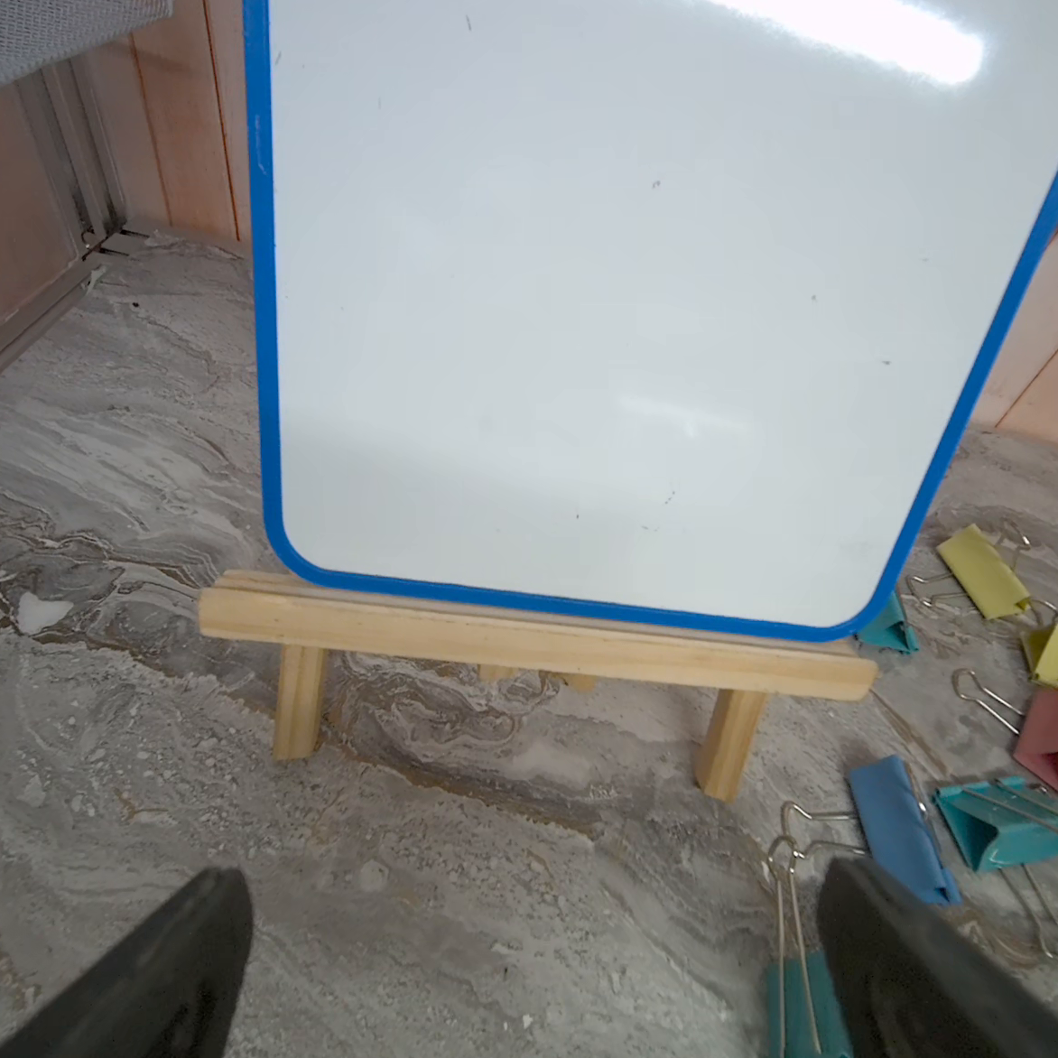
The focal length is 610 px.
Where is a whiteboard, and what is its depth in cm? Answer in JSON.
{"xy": [655, 231], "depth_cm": 16.0}
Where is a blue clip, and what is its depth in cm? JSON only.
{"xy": [998, 818], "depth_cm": 26.4}
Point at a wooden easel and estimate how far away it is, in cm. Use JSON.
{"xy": [264, 607], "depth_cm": 18.4}
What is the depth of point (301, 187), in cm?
15.0
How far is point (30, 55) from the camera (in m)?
0.29
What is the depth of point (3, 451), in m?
0.30
